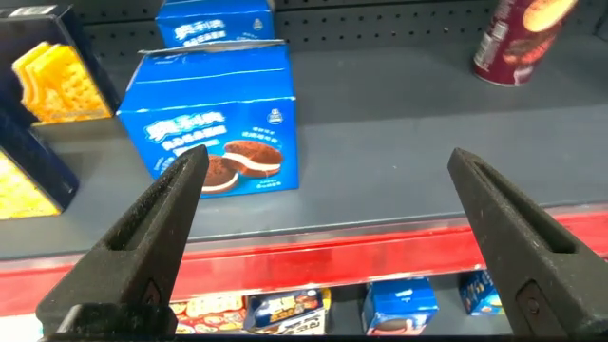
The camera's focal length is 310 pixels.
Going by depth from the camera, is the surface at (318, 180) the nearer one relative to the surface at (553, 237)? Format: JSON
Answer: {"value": false}
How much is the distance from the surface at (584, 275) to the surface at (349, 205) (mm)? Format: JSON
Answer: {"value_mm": 171}
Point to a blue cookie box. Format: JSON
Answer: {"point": [218, 113]}
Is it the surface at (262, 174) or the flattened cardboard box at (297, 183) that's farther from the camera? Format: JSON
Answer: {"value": null}
